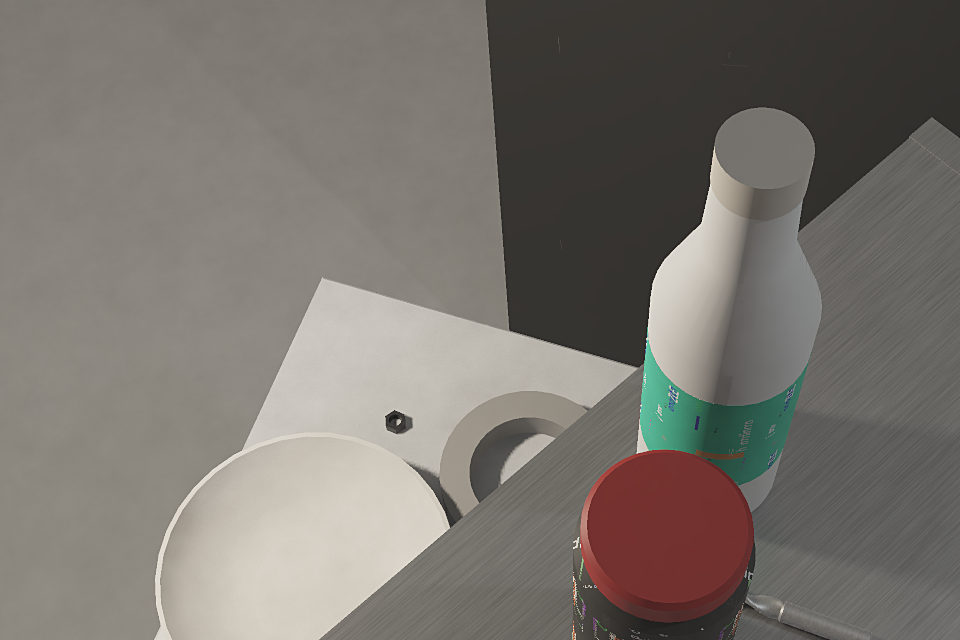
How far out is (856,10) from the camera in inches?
47.39

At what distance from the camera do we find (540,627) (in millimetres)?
635

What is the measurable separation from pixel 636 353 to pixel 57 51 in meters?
1.024

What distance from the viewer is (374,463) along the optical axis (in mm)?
987

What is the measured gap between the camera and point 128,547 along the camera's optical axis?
1.888m

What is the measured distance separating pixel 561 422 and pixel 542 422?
14mm

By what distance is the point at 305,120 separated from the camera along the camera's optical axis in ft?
7.181

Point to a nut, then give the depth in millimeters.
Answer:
[395,416], 1033 millimeters

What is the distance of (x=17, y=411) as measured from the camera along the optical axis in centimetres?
198.7

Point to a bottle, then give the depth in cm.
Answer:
[736,309], 51.3 cm

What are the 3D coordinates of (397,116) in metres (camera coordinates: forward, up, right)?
(2.184, 0.287, -0.116)

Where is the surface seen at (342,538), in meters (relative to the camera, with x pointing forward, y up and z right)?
(0.992, -0.140, -0.088)

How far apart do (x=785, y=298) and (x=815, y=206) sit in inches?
37.63

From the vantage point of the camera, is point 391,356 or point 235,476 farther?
point 391,356

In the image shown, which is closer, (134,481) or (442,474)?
(442,474)

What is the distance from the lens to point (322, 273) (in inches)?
81.26

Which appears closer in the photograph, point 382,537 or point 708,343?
point 708,343

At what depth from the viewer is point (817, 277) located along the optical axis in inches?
27.91

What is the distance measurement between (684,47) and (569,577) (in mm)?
760
